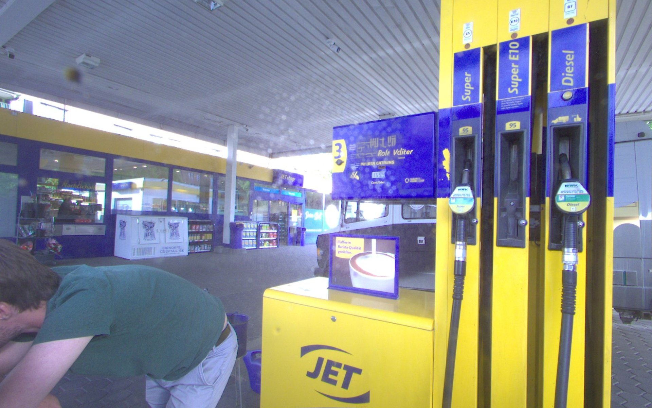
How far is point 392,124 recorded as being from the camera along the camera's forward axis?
1.32 metres

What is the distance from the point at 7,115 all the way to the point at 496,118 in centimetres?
1060

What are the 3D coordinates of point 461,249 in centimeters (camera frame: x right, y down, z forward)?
(202, 56, 498)

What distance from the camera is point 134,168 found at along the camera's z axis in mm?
12391

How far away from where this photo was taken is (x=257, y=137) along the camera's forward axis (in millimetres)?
14317

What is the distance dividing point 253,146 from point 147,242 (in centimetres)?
776

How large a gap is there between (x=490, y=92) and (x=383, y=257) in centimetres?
474

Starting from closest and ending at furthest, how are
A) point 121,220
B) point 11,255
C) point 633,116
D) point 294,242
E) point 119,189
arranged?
point 633,116 → point 11,255 → point 121,220 → point 119,189 → point 294,242

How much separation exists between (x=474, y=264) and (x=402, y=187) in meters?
3.96

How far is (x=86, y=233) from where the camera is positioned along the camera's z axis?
926cm

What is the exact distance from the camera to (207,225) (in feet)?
39.2

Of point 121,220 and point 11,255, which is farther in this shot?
point 121,220

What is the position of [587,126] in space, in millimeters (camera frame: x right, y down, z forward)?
(906, -279, 1155)

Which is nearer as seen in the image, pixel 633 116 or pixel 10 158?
pixel 633 116

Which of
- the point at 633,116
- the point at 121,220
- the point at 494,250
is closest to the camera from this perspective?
the point at 633,116

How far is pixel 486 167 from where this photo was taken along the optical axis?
1.30m

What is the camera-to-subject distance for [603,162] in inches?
46.1

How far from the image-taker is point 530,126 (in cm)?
124

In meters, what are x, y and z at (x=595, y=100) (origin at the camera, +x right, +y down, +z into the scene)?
(0.92, -0.36, 1.14)

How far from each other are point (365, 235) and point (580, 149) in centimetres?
479

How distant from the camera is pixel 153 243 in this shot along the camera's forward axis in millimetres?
9862

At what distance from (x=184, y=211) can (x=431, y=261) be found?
32.3 feet

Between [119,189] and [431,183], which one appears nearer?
[431,183]
